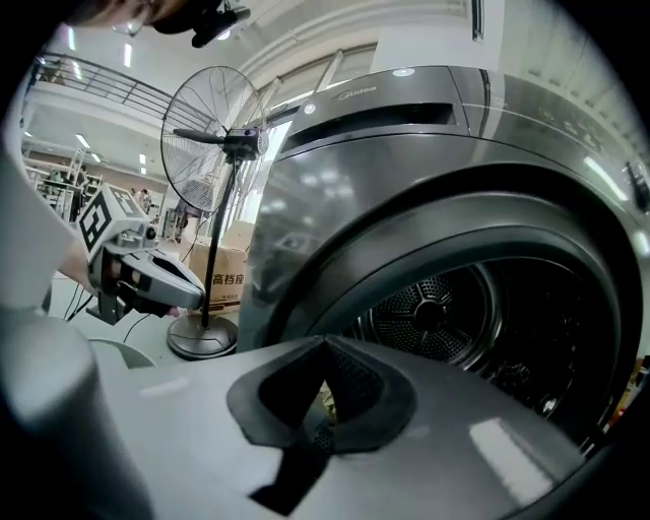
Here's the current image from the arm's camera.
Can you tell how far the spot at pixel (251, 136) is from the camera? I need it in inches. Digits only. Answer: 21.3
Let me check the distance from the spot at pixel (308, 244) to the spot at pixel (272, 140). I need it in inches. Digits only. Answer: 99.1
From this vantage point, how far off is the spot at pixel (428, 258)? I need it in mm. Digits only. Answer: 88
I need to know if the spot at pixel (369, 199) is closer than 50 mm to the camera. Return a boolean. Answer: False
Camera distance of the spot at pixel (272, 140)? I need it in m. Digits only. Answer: 1.802
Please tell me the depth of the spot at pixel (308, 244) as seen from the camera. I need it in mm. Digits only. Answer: 129
